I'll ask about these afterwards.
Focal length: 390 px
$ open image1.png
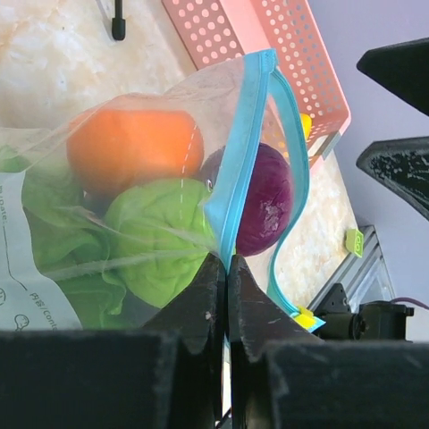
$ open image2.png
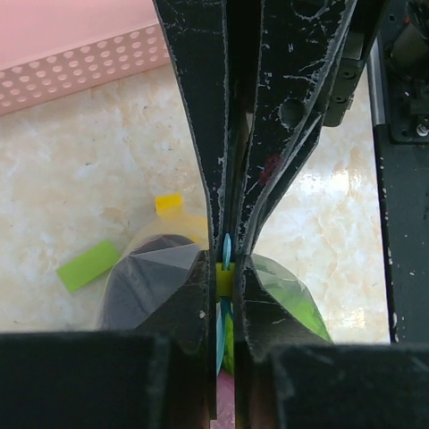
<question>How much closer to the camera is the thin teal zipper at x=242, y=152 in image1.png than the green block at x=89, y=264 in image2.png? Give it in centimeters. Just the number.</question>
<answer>21.4</answer>
